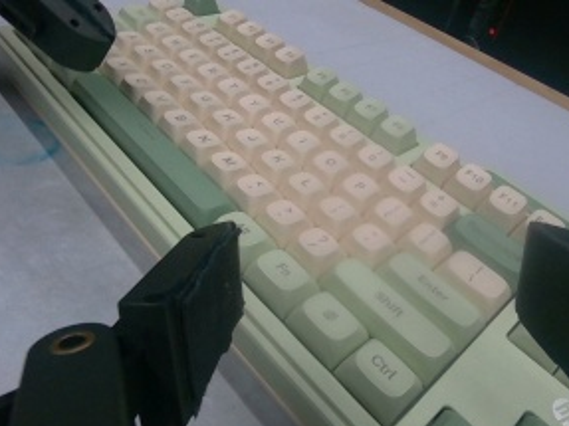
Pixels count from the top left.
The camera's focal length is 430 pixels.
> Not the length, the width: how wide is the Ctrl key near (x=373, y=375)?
About 2.1 centimeters
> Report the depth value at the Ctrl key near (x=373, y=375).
About 12.6 centimeters
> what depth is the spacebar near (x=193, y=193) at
About 16.4 centimeters
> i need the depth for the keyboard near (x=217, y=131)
About 19.9 centimeters
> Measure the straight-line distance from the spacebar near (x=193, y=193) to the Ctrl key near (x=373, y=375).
About 9.6 centimeters
